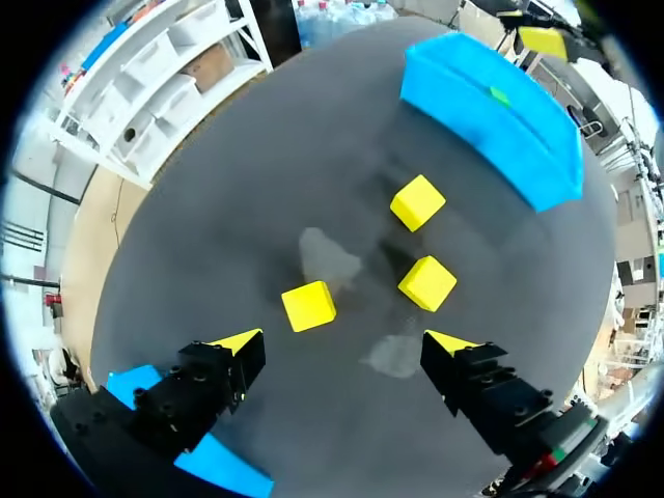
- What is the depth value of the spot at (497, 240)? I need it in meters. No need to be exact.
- 0.18 meters
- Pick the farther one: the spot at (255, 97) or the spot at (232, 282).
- The spot at (255, 97)
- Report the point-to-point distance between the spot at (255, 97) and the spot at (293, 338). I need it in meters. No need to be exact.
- 0.29 meters
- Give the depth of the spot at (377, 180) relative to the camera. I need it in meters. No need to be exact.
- 0.19 meters
